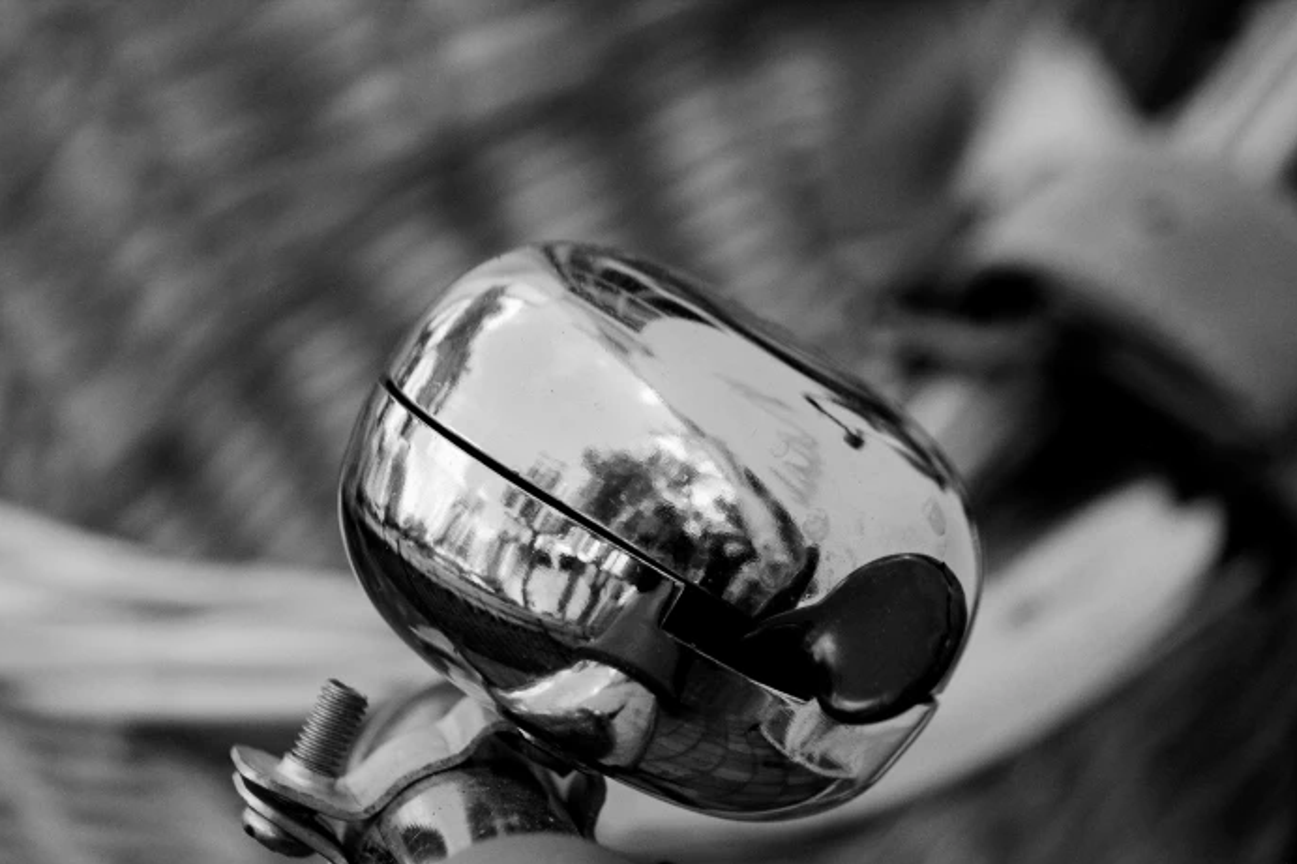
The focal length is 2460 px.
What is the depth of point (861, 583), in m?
0.23
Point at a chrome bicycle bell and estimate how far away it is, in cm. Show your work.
Position in the image: (662, 536)
Endpoints: (392, 368), (932, 705)
Size in pixels = √((932 - 392)² + (705 - 368)²) = 637 px
True size ≈ 6.0 cm
Distance = focal length × true size / size in pixels = 2460 × 6.0 / 637 = 23.2 cm
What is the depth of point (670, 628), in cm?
22.9
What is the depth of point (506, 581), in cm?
23.1
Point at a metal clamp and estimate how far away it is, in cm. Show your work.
Position in the image: (402, 793)
Endpoints: (244, 812), (596, 778)
Size in pixels = √((596 - 244)² + (812 - 778)²) = 354 px
True size ≈ 3.5 cm
Distance = focal length × true size / size in pixels = 2460 × 3.5 / 354 = 24.3 cm
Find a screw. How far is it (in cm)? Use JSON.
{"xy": [330, 729], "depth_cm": 24.6}
